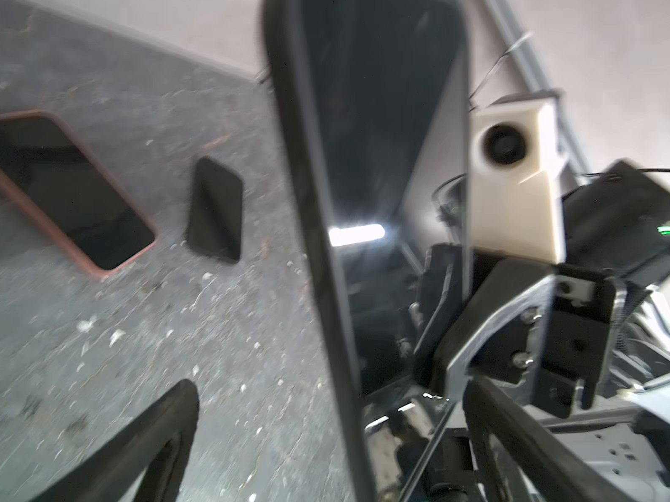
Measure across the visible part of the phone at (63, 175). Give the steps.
Physical size: about 8.2 cm
Endpoints: (25, 213), (89, 151)
Size in pixels = sqrt((89 - 25)^2 + (213 - 151)^2) = 89 px
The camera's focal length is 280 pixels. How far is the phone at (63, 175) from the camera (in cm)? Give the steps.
Distance = focal length * physical size / size in pixels = 280 * 8.2 / 89 = 25.8 cm
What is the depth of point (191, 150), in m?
0.415
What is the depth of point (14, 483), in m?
0.179
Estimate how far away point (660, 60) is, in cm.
45.9
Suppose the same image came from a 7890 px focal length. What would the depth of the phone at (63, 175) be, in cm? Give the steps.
Distance = focal length * physical size / size in pixels = 7890 * 8.2 / 89 = 726.9 cm
